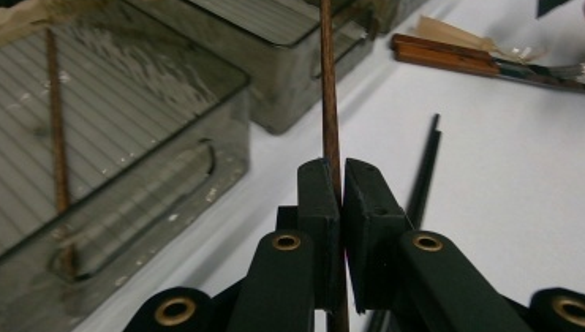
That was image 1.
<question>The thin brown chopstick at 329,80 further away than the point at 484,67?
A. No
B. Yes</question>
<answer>A</answer>
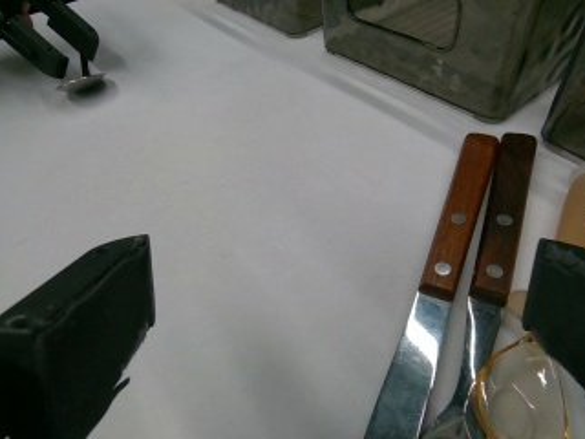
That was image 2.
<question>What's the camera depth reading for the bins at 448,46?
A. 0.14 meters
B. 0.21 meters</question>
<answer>B</answer>
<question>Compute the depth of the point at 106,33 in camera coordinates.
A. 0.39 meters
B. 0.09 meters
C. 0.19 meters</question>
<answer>A</answer>
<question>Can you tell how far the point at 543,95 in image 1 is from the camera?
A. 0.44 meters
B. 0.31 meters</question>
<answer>B</answer>
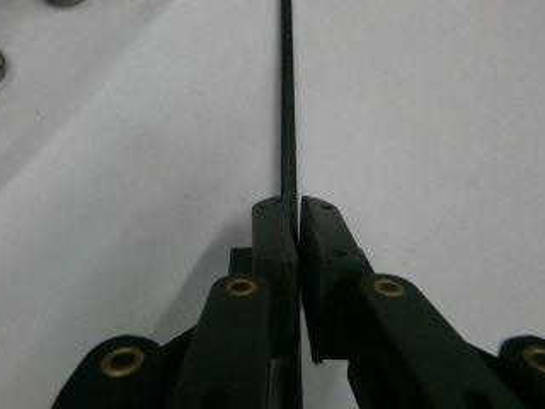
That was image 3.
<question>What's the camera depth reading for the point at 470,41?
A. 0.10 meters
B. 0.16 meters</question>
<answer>B</answer>
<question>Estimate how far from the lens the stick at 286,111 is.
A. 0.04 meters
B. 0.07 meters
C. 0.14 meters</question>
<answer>C</answer>
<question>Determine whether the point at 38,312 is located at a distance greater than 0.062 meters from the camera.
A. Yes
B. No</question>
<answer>A</answer>
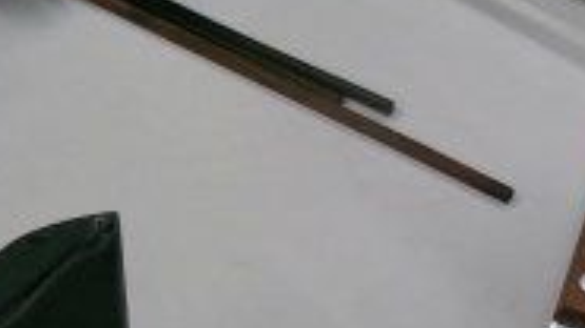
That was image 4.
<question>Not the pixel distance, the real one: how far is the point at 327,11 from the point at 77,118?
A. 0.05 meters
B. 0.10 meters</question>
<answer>B</answer>
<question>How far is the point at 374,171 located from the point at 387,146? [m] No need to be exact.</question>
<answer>0.01 meters</answer>
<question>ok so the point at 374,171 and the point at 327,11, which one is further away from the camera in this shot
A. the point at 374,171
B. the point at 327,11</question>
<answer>B</answer>
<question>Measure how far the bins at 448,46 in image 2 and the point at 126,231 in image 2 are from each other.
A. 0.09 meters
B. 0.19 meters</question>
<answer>B</answer>
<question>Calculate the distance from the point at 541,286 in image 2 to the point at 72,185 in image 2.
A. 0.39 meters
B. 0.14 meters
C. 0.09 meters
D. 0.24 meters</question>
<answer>D</answer>
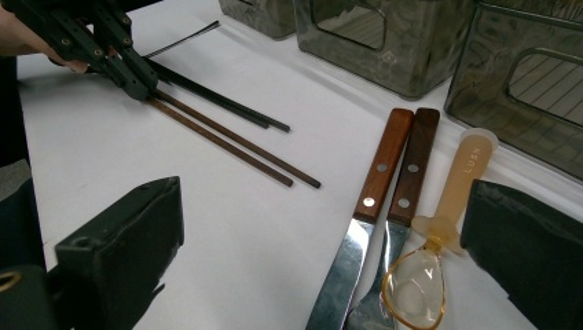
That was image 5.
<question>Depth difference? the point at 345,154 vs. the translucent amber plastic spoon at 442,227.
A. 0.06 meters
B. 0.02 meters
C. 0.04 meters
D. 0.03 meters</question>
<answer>A</answer>
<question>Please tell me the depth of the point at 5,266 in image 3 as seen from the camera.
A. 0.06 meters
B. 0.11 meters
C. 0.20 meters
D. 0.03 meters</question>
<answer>B</answer>
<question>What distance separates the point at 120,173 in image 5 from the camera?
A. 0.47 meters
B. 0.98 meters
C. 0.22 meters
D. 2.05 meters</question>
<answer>C</answer>
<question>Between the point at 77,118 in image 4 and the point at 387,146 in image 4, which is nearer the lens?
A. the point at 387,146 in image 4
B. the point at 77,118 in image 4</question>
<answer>A</answer>
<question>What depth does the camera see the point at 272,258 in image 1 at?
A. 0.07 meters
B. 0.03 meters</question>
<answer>A</answer>
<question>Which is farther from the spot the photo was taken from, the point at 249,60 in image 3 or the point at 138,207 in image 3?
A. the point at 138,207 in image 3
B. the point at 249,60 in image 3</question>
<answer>B</answer>
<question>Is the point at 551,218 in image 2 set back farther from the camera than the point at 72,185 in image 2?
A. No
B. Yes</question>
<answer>A</answer>
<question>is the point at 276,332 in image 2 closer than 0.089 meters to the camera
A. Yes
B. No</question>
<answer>B</answer>
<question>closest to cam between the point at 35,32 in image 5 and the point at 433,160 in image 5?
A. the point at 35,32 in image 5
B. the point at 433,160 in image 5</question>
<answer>B</answer>
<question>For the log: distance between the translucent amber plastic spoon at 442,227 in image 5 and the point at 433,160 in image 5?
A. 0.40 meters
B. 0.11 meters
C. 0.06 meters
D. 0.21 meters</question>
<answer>C</answer>
